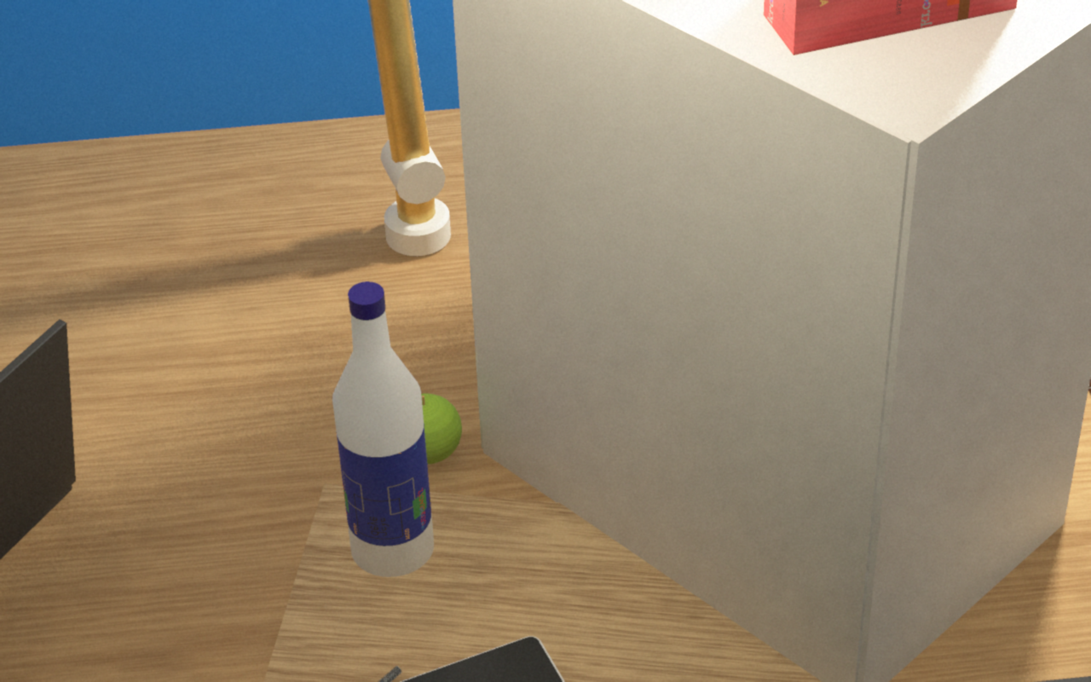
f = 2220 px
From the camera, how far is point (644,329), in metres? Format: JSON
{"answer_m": 1.82}
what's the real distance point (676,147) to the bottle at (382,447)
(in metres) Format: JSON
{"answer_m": 0.40}
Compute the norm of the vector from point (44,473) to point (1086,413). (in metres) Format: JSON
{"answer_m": 0.99}
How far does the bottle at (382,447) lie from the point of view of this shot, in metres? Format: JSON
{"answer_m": 1.89}
